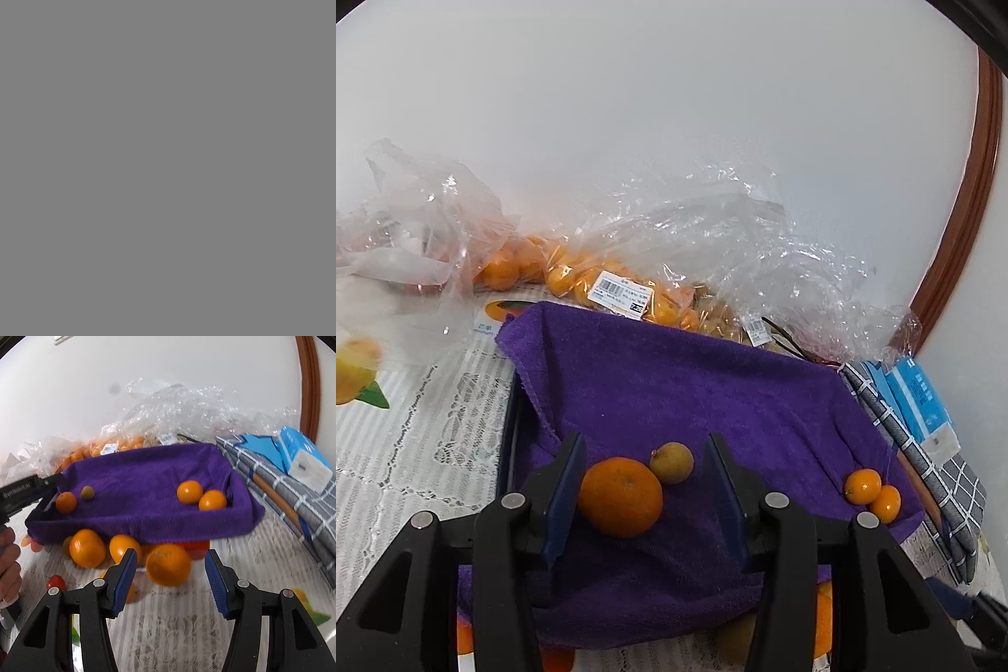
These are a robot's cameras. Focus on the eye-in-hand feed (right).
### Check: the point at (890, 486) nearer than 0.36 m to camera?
Yes.

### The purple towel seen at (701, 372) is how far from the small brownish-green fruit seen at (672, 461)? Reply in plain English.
The real-world distance between the small brownish-green fruit seen at (672, 461) and the purple towel seen at (701, 372) is approximately 0.122 m.

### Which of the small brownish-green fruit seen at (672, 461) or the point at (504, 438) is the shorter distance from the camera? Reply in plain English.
Between the point at (504, 438) and the small brownish-green fruit seen at (672, 461), the nearer to the camera turns out to be the point at (504, 438).

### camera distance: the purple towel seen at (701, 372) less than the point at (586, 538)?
No.

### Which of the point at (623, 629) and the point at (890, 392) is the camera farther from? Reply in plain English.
In this photo, of the point at (623, 629) and the point at (890, 392), the more distant one is the point at (890, 392).

